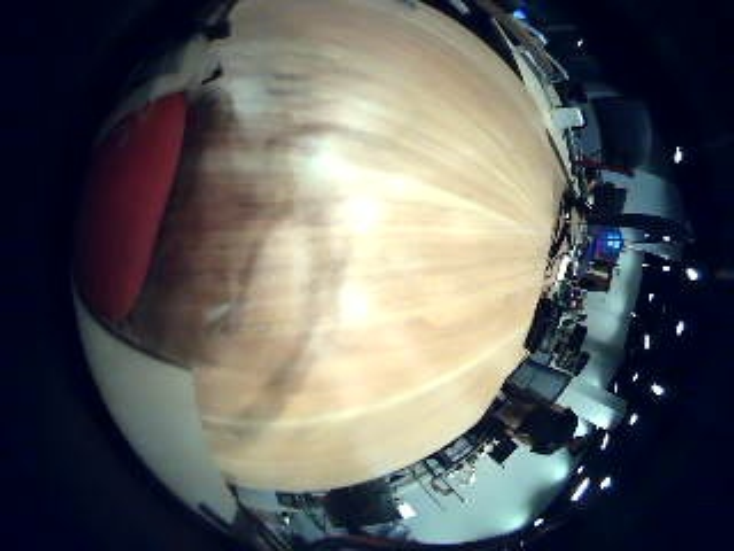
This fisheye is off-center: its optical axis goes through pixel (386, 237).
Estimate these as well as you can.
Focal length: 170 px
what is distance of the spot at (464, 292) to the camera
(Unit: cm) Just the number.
12.5
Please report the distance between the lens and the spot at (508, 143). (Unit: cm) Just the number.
12.9
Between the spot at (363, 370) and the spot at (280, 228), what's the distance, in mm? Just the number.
97
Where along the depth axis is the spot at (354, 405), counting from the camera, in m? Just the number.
0.099
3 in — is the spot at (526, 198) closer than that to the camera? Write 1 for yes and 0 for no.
0
